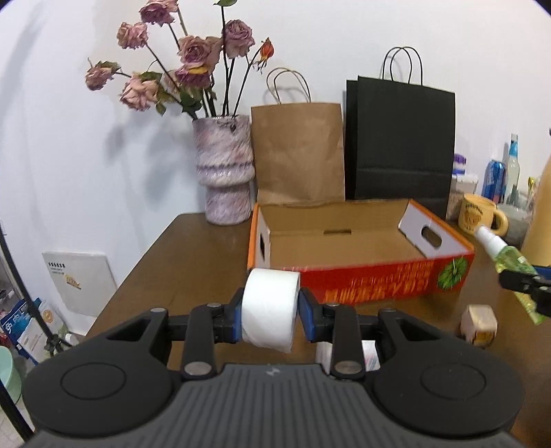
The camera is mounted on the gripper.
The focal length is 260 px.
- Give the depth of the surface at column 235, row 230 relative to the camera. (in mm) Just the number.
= 560
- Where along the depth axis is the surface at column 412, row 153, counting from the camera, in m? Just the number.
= 0.500
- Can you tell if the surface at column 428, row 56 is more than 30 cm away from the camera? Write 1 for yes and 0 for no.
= 1
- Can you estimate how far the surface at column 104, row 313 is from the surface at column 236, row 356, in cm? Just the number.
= 22.1
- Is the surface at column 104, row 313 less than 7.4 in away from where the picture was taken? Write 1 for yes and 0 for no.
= 0
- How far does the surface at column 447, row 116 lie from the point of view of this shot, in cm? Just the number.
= 45.2
